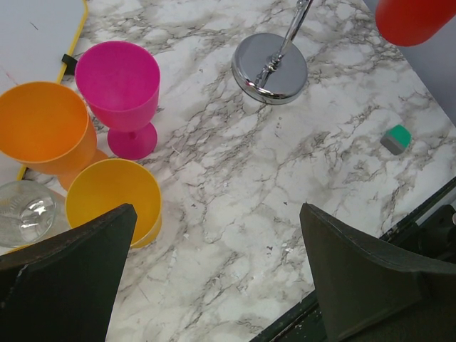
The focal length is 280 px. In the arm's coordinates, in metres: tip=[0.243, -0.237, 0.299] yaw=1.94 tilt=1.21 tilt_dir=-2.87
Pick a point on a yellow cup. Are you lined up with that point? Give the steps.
Yellow cup: pixel (111, 183)
Spot straight below the gripper: (180, 246)
Error right in the picture ≈ -0.082 m
Error up in the picture ≈ 0.053 m
Picture right, in the arm's axes = (cos(yaw), sin(yaw)) = (cos(1.94), sin(1.94)) = (-0.361, 0.933)
Picture up, in the arm's axes = (-sin(yaw), cos(yaw)) = (-0.933, -0.361)
Move = error right × picture right + error up × picture up = -0.082 × (-0.361, 0.933) + 0.053 × (-0.933, -0.361) = (-0.020, -0.096) m
Target = tip + move = (0.243, -0.237) + (-0.020, -0.096) = (0.223, -0.333) m
Distance to move = √((-0.020)² + (-0.096)²) = 0.098 m
Lined up (within 0.02 m)? 0.098 ≥ 0.02, so no
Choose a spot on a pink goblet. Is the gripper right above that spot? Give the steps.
Pink goblet: pixel (117, 73)
Spot straight below the gripper: (180, 246)
Error right in the picture ≈ -0.091 m
Error up in the picture ≈ 0.186 m
Picture right, in the arm's axes = (cos(yaw), sin(yaw)) = (cos(1.94), sin(1.94)) = (-0.361, 0.933)
Picture up, in the arm's axes = (-sin(yaw), cos(yaw)) = (-0.933, -0.361)
Move = error right × picture right + error up × picture up = -0.091 × (-0.361, 0.933) + 0.186 × (-0.933, -0.361) = (-0.141, -0.152) m
Target = tip + move = (0.243, -0.237) + (-0.141, -0.152) = (0.102, -0.389) m
Distance to move = √((-0.141)² + (-0.152)²) = 0.207 m
Lined up (within 0.02 m)? 0.207 ≥ 0.02, so no
